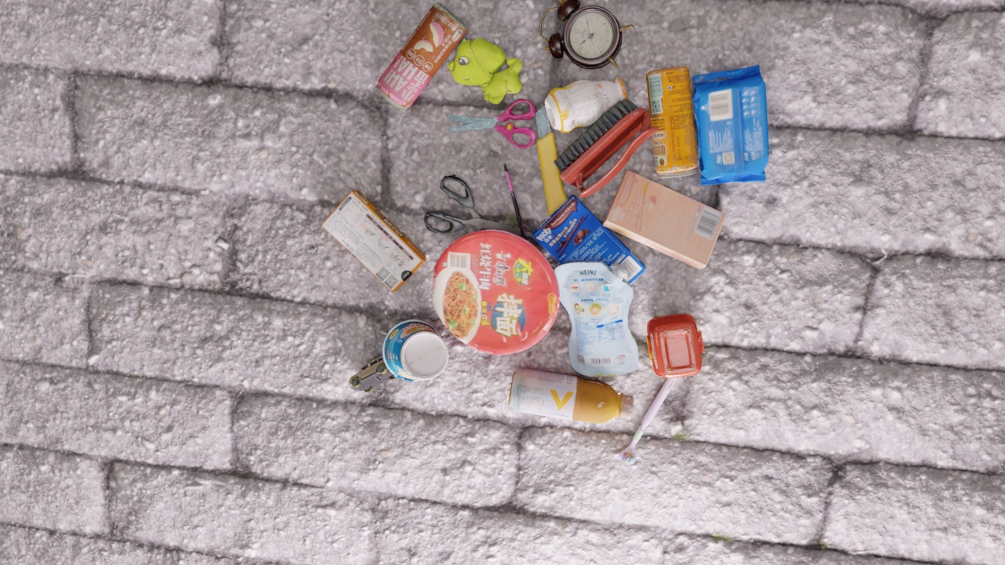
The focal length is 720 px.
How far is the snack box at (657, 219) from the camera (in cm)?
103.2
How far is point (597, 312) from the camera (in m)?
1.051
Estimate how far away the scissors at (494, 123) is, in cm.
104.5
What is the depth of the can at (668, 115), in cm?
99.6
